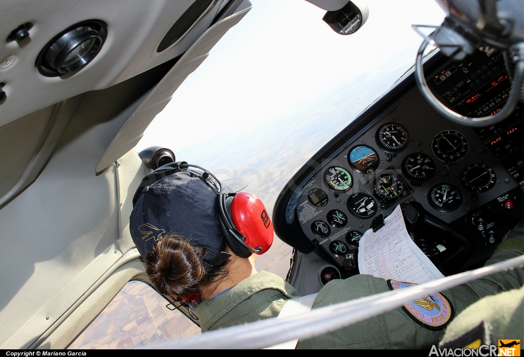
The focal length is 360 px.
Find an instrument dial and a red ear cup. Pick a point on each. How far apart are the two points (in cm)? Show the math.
Instrument dial: at (450, 146), depth ~ 82.5 cm
Red ear cup: at (252, 221), depth ~ 55.8 cm
Gap in the image plane ~ 47.1 cm
Depth gap = 82.5 - 55.8 = 26.7 cm
Straight-line distance = sqrt(gap in the image plane**2 + depth gap**2) = sqrt(47.1**2 + 26.7**2) = 54.1 cm
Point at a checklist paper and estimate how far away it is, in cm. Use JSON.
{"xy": [394, 253], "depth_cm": 64.9}
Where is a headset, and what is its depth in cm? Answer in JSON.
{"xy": [231, 210], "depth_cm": 55.9}
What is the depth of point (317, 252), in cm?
103.0
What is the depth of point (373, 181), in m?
0.922
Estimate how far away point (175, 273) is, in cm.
45.5
